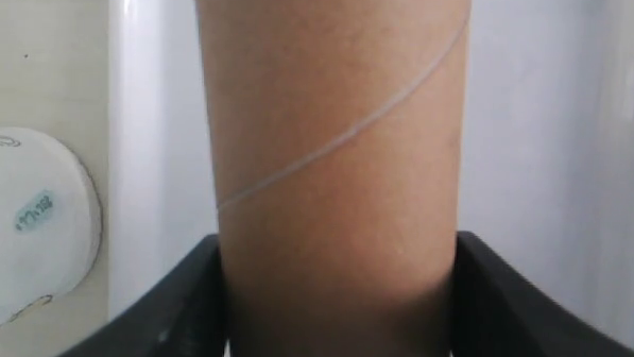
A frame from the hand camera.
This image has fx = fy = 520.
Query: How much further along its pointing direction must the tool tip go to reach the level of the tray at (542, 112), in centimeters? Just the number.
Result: 5.9
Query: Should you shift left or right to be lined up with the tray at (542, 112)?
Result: right
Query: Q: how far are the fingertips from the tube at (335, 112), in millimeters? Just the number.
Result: 54
